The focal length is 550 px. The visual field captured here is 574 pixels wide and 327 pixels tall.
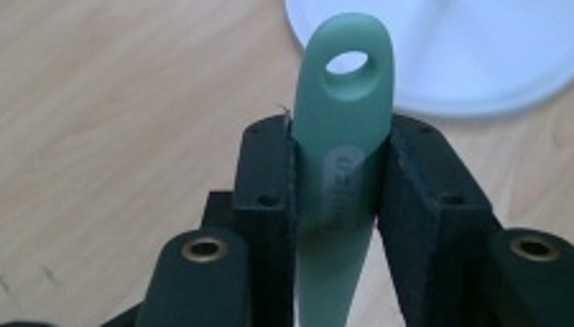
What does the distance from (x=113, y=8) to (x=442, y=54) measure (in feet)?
0.748

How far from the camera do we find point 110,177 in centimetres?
31.6

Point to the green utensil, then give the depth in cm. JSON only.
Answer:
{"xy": [335, 159], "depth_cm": 9.7}

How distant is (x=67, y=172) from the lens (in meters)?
0.320

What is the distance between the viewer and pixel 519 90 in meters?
0.319

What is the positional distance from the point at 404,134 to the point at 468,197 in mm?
24

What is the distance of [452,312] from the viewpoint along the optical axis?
8.1 centimetres

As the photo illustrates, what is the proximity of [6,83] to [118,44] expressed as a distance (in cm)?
7.7

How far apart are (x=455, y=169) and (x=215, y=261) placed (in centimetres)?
4.1

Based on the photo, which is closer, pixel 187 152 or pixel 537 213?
pixel 537 213

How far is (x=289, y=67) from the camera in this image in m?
0.347

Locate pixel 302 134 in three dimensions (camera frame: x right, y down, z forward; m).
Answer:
(0.003, -0.005, 0.096)

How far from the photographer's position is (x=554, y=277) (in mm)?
65

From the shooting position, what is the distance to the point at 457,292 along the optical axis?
80 mm

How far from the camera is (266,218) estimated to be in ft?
0.248

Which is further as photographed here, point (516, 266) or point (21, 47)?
point (21, 47)

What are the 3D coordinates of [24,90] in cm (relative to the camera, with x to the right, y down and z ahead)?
(-17.1, -4.7, 35.2)

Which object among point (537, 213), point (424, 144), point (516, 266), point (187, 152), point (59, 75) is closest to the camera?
point (516, 266)
